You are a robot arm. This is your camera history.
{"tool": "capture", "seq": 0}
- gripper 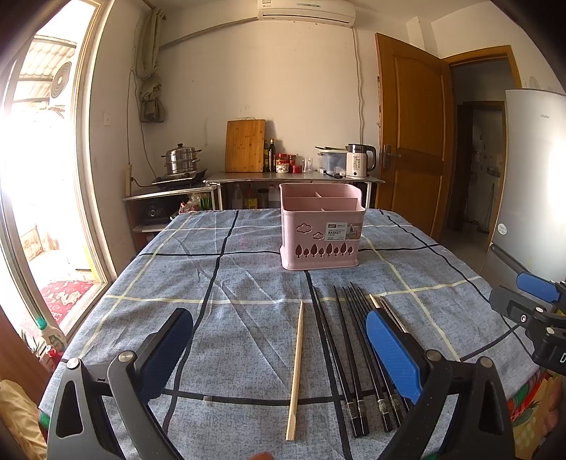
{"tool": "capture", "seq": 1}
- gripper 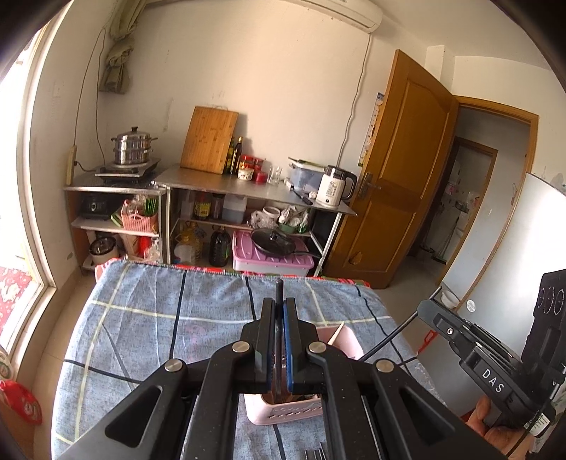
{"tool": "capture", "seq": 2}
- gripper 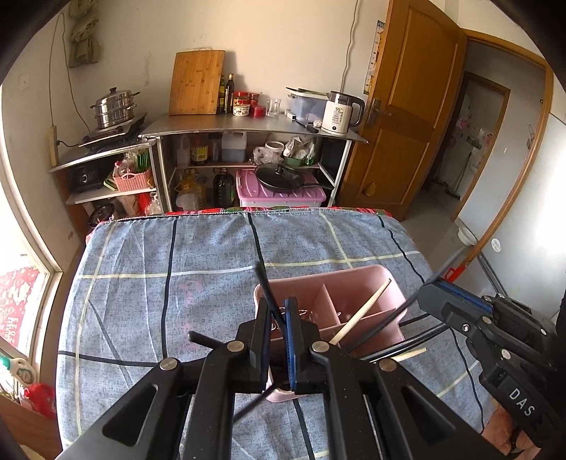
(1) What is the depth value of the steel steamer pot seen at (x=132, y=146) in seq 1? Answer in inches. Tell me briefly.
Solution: Around 36.5 inches.
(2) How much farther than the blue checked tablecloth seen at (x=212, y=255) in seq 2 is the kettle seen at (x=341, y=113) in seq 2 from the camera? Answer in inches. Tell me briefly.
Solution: I'd say 22.0 inches.
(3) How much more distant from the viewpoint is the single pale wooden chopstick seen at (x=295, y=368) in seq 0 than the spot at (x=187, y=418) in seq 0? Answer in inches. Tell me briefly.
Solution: Depth difference is 2.5 inches.
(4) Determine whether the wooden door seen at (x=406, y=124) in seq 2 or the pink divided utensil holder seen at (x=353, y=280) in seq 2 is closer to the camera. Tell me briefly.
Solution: The pink divided utensil holder is the nearer one.
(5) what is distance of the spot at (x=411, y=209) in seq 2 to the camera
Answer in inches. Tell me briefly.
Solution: Maybe 82.8 inches.
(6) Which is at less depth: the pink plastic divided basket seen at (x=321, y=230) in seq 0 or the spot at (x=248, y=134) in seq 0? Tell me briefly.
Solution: That would be the pink plastic divided basket seen at (x=321, y=230) in seq 0.
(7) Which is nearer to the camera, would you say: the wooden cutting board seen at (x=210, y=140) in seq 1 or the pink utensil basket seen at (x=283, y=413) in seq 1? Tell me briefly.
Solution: The pink utensil basket, it seems.
